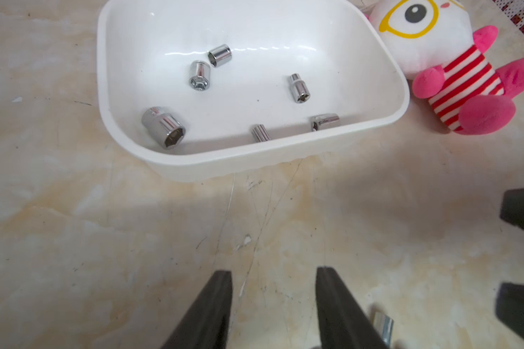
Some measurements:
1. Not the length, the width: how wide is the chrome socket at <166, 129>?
Approximately 2.3 cm.
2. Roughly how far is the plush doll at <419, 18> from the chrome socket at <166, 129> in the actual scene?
Approximately 28.3 cm.
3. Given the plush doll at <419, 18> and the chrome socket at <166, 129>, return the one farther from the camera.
The plush doll.
